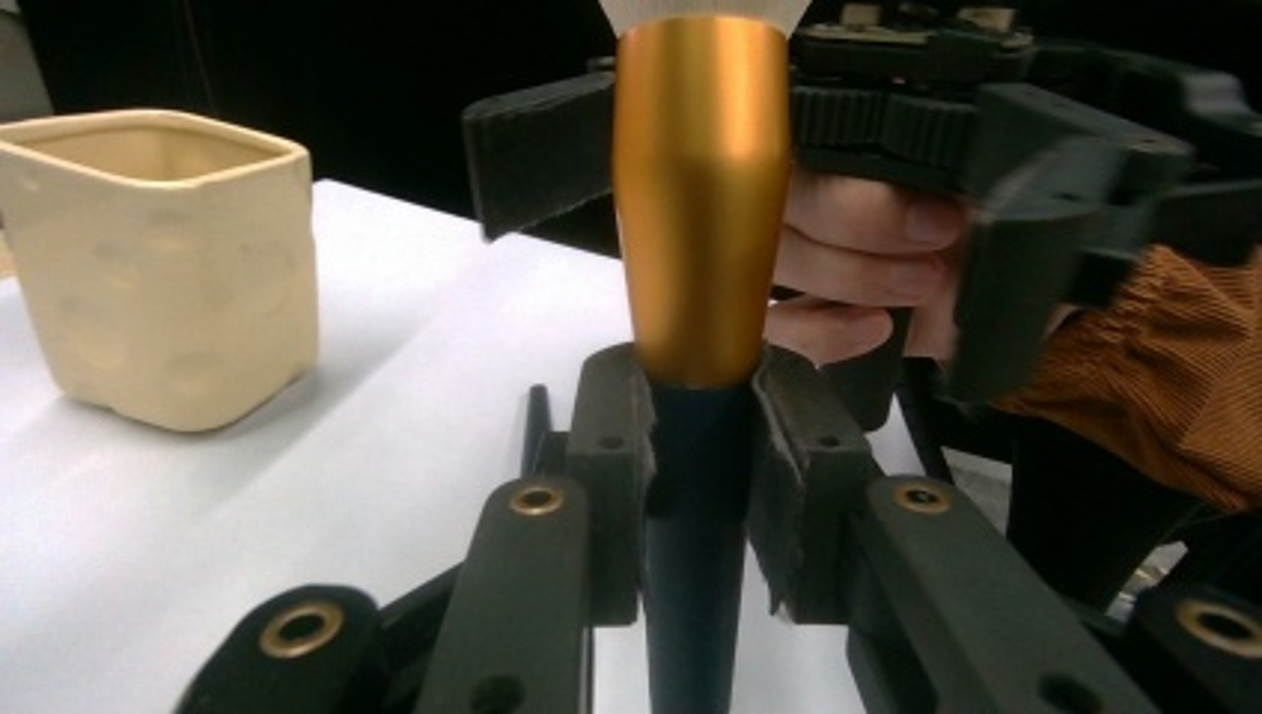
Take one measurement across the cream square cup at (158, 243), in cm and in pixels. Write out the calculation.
Real span ≈ 13.4 cm
Edges: (151, 112), (168, 427)
Span in the image = √((168 − 151)² + (427 − 112)²) = 315 px
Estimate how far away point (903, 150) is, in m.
0.14
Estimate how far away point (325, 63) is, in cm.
88.6
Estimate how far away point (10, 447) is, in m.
0.24
